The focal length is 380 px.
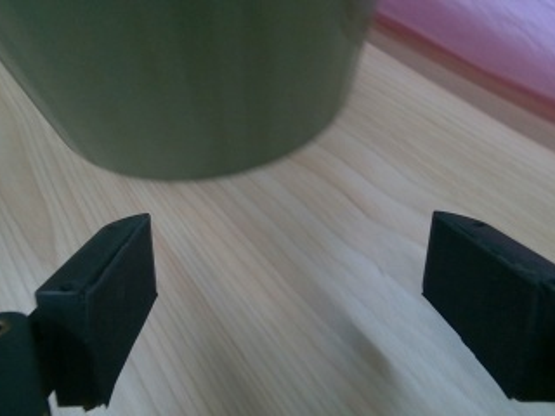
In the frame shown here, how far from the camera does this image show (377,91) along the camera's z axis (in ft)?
0.64

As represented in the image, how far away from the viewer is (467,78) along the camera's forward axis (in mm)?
202

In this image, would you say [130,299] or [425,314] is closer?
[130,299]

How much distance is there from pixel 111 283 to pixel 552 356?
0.08 metres

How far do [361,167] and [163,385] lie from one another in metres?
0.11

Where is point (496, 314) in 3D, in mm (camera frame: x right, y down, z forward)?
(42, 20, 74)

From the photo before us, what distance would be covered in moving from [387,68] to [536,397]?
0.18 m

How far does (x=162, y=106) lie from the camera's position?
125 millimetres

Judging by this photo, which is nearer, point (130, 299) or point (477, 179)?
point (130, 299)

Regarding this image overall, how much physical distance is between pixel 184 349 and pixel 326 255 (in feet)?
0.19

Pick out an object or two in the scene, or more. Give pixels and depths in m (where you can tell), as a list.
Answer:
- pink bag (515, 52)
- green wall (177, 78): 0.117 m

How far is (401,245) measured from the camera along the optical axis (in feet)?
0.47

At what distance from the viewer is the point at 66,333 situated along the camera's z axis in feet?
0.20

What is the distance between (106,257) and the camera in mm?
72

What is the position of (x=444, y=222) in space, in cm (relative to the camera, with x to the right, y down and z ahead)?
(3.8, 0.3, 8.9)

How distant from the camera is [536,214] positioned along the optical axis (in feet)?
0.50

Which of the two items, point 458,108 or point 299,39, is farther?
point 458,108

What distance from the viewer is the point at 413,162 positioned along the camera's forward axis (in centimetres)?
16.7
